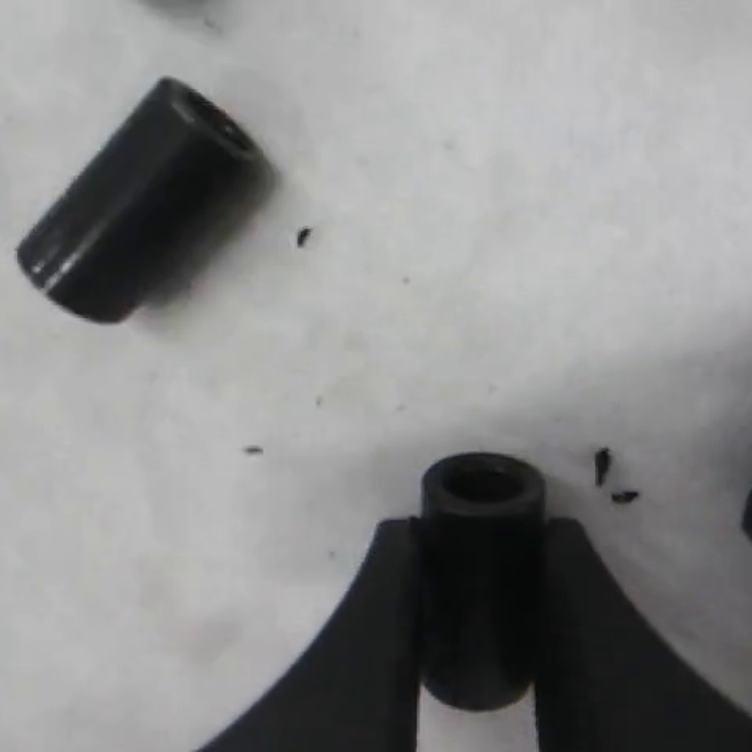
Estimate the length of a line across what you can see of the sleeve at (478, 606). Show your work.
Physical size ≈ 3.5 cm
Endpoints: (474, 710), (484, 454)
Size in pixels = √((484 - 474)² + (710 - 454)²) = 256 px
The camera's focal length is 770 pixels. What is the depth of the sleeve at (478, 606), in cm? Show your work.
Distance from the camera = focal length × physical size / size in pixels = 770 × 3.5 / 256 = 10.5 cm
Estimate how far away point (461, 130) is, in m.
0.11
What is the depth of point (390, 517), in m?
0.12
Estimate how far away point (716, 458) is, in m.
0.11
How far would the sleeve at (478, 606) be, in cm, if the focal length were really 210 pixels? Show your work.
Distance from the camera = focal length × physical size / size in pixels = 210 × 3.5 / 256 = 2.9 cm
